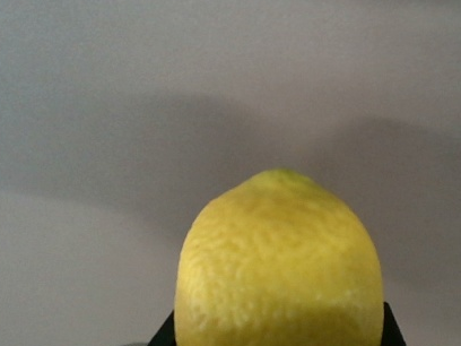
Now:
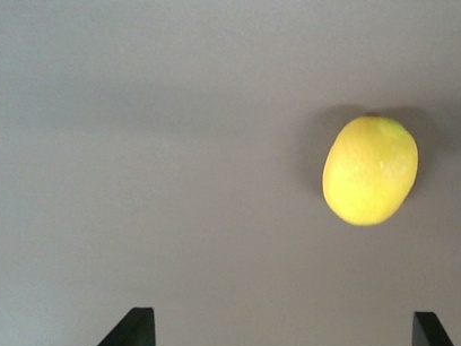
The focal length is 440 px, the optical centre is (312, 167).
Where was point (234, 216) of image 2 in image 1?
out of view
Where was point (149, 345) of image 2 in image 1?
on the gripper
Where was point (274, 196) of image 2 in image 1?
[42, 280]
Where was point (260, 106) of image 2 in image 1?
out of view
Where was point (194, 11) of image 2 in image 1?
out of view
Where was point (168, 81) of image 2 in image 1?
out of view
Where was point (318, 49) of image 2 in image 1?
[67, 76]
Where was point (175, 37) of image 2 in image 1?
out of view
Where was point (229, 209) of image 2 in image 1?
out of view
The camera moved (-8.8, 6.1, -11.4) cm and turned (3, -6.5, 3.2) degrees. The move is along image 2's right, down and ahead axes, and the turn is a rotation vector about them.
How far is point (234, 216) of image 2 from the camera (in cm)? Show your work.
In image 1: out of view, so can't triangulate
Estimated depth ≈ 38.9 cm
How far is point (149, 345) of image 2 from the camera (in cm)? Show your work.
In image 1: it moves with the camera, so can't triangulate
Estimated depth ≈ 14.7 cm
